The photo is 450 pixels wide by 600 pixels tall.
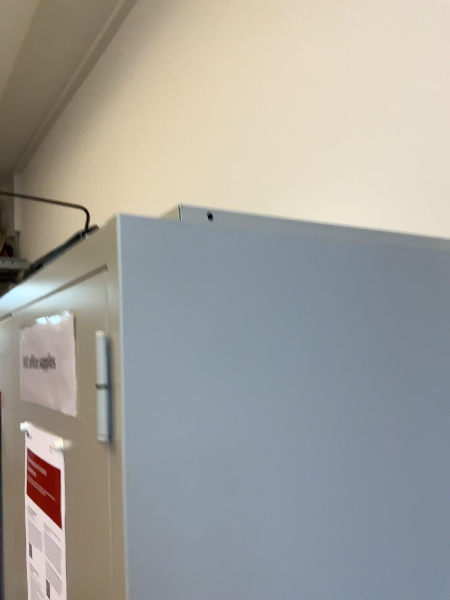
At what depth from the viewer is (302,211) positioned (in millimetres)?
1008

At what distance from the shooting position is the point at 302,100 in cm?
101

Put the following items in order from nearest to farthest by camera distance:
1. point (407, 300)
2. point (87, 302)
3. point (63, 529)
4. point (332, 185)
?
1. point (87, 302)
2. point (63, 529)
3. point (407, 300)
4. point (332, 185)

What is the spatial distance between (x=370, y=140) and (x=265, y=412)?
58 centimetres

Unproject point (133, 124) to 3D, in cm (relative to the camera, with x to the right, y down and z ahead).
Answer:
(-32, -59, 177)

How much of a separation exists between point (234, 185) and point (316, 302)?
0.76 m

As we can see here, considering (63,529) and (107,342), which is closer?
(107,342)

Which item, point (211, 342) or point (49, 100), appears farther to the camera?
point (49, 100)

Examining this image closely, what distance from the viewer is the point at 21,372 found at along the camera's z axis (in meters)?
0.70

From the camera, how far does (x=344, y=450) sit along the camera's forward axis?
1.71 feet

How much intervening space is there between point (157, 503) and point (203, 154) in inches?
42.8

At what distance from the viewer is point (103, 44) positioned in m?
2.05

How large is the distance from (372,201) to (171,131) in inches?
33.5

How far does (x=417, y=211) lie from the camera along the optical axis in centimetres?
79

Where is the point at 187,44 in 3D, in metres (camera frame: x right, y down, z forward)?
(-0.10, -0.71, 1.44)

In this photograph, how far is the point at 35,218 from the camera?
299 cm

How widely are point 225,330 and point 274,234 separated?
0.12 meters

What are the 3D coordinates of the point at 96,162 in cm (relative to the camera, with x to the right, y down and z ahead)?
(-54, -55, 212)

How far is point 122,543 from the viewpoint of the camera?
404mm

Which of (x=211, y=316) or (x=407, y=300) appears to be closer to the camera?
(x=211, y=316)

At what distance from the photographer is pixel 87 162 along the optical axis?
2.22 metres

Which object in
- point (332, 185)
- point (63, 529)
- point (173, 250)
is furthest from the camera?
point (332, 185)

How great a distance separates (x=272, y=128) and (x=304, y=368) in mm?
738
